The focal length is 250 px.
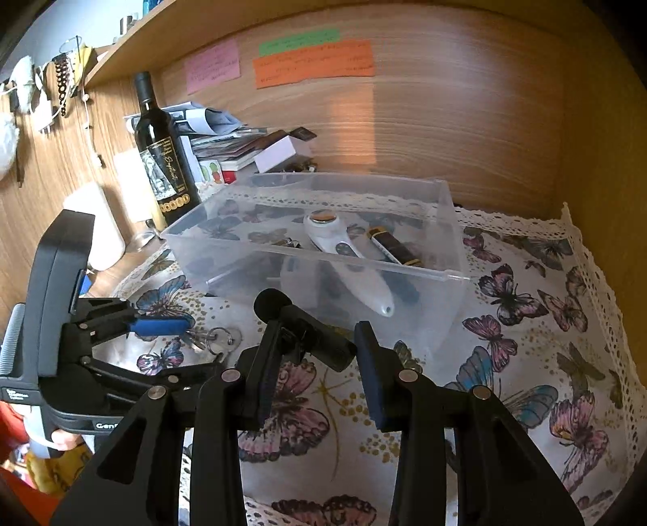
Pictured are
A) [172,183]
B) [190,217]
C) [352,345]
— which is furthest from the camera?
[172,183]

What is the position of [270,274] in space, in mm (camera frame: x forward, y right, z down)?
(180, -34, 4)

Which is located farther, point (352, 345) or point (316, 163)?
point (316, 163)

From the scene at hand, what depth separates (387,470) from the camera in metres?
0.10

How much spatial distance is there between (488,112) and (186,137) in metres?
0.46

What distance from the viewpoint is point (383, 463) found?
0.11m

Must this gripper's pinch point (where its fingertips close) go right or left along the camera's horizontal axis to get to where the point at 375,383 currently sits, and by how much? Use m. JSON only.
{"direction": "right", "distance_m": 0.018}

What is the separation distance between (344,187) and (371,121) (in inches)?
5.63

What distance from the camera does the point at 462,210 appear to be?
30.1 cm

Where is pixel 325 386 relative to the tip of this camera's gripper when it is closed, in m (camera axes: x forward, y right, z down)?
(0.026, 0.004, 0.043)

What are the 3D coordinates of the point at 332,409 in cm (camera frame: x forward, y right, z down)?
(14.2, 1.0, 9.0)

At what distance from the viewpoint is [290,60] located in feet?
0.99

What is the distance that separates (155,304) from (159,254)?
0.385 feet

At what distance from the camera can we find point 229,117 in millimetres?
363

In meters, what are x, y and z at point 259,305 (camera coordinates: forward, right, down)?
(0.129, -0.031, 0.020)

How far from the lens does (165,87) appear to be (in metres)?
0.38

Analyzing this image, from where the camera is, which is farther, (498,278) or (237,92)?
(237,92)

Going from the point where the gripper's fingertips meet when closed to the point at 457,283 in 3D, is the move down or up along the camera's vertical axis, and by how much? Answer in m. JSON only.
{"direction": "up", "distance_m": 0.028}

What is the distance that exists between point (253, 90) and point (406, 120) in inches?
10.62

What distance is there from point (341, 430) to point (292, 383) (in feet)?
0.16

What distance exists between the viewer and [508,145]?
261 mm

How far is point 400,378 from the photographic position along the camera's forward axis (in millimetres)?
73

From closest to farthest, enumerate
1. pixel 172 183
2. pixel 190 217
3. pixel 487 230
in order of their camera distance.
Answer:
pixel 190 217 < pixel 487 230 < pixel 172 183

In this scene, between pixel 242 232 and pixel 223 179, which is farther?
pixel 223 179

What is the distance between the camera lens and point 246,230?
330 millimetres

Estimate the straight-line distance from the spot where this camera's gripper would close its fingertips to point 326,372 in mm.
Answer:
51

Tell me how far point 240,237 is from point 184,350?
174 millimetres
